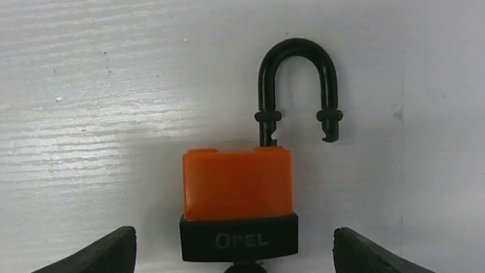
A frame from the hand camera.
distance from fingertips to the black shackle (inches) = 1.9
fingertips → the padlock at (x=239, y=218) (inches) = 0.5
